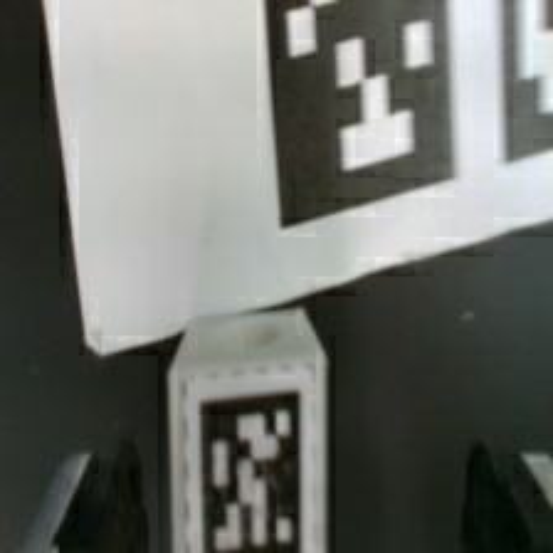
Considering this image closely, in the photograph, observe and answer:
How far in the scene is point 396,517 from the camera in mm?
112

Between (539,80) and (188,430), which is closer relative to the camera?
(188,430)

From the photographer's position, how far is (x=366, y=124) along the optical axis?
10.2cm

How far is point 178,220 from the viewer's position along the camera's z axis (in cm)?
10.0

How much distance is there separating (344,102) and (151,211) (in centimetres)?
5.2

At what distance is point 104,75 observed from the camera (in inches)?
3.77

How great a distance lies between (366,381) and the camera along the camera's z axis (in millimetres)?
108

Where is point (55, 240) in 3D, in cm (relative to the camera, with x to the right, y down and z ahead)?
(-5.6, -0.4, 9.8)

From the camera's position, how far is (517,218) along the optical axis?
0.108 m

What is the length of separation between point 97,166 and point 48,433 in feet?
0.135

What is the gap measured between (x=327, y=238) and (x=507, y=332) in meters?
0.054

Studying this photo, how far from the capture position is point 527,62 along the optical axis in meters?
0.105

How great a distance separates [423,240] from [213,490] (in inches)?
2.62

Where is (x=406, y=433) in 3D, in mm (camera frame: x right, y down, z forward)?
(35, 26, 110)

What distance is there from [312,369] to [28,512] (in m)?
0.081

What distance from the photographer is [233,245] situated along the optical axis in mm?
102

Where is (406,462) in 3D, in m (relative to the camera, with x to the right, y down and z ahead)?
(0.036, 0.030, 0.111)

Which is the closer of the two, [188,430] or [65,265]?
[188,430]

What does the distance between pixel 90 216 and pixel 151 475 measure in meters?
0.041

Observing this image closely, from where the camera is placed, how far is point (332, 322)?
0.106m
